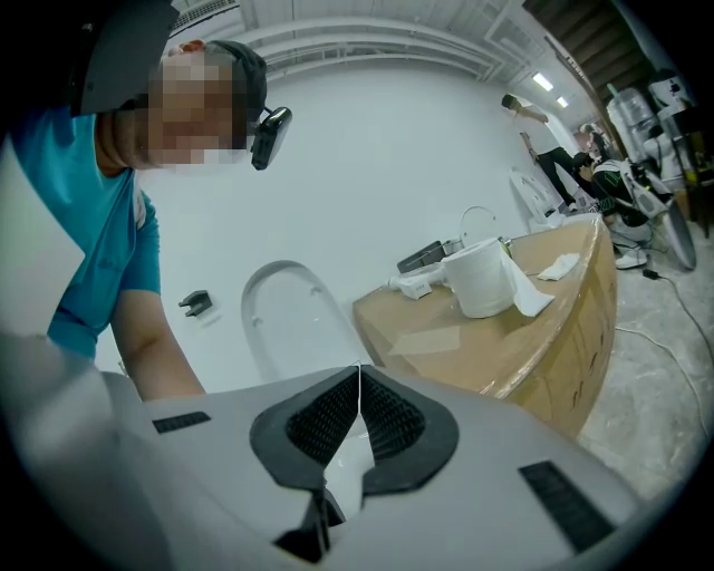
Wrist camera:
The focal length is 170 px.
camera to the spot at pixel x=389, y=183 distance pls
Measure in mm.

Maybe 922 millimetres.

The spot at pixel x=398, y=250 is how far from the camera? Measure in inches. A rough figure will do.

37 inches, roughly.

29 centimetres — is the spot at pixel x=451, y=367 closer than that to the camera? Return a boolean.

true

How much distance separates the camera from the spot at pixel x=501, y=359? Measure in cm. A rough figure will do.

Close to 13 centimetres.

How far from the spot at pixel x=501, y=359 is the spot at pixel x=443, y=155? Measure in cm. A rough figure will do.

My estimate is 143 centimetres.

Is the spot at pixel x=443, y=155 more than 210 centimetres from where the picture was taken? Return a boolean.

false

